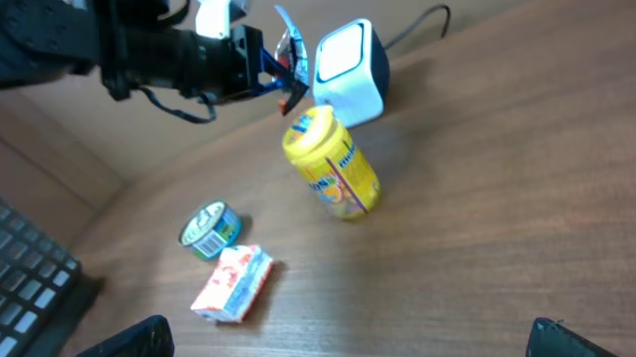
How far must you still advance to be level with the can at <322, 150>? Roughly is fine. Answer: The can at <322, 150>: 0.22 m.
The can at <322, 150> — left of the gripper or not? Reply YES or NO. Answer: YES
